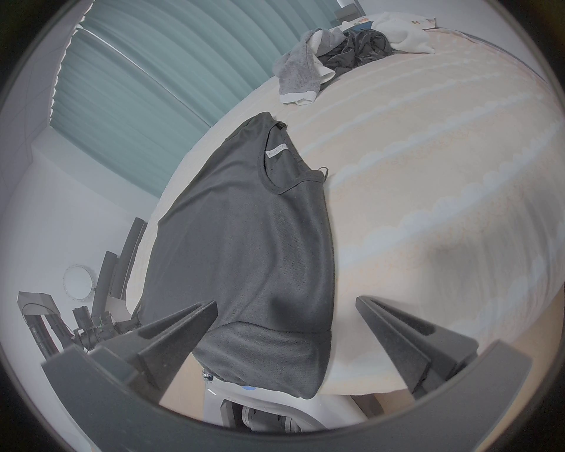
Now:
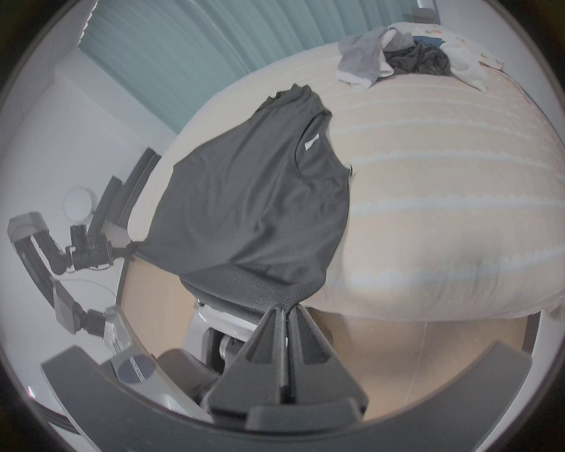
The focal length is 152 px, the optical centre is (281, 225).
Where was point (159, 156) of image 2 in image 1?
[147, 223]
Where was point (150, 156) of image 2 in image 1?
[140, 226]
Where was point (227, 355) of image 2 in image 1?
[252, 423]
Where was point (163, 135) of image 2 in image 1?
[148, 203]
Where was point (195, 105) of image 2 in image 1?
[170, 167]
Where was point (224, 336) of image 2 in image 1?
[243, 407]
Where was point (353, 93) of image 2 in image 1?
[299, 109]
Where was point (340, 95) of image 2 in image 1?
[287, 117]
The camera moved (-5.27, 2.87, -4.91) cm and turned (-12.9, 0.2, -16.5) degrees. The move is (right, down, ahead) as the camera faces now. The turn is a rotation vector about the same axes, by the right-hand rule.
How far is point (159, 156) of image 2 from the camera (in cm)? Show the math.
Same point in image 1: (147, 223)
Lens distortion: too large to triangulate
Depth by eye ≈ 180.9 cm
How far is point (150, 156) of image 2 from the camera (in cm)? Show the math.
Same point in image 1: (140, 226)
Lens distortion: too large to triangulate
Depth by eye ≈ 170.8 cm
